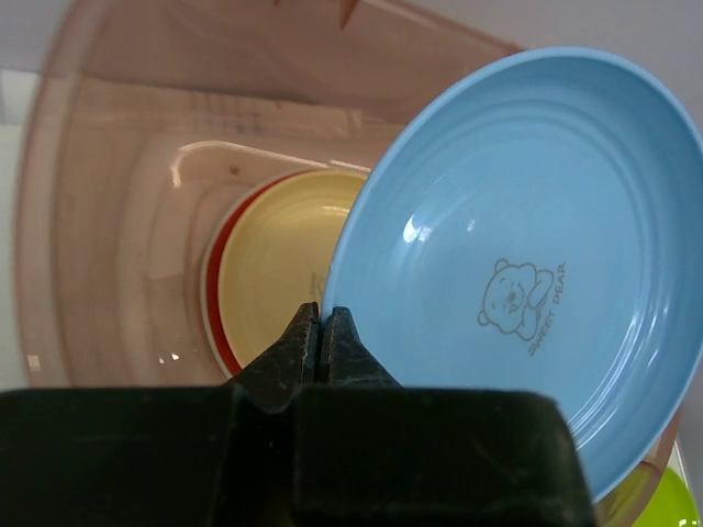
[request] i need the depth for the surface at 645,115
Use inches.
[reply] The camera is 7in from the surface at 645,115.
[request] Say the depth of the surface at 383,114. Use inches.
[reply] 17in from the camera.
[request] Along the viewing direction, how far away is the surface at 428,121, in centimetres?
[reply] It's 14cm away.
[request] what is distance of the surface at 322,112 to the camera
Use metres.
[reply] Maybe 0.42m.
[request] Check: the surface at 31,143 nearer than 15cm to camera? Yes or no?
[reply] no
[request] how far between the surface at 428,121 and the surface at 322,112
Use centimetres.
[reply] Around 30cm.
